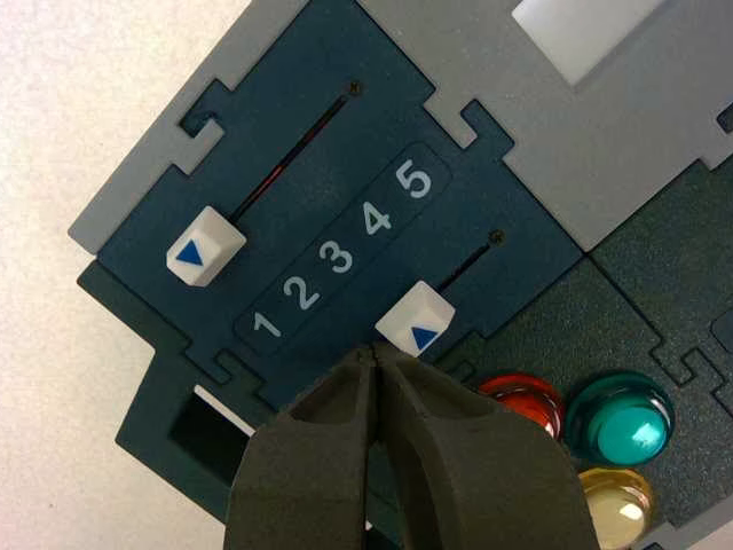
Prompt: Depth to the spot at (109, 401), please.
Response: It's about 249mm away.

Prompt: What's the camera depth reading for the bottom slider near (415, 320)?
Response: Depth: 132mm.

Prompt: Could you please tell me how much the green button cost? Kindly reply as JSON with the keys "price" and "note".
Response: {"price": null, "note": "The price can't be determined from the photo."}

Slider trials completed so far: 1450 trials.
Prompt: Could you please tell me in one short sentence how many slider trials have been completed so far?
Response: So far, 1450 slider trials have been completed.

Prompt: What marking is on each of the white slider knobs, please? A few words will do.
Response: A blue triangle

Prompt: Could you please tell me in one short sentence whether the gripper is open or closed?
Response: The gripper appears to be closed.

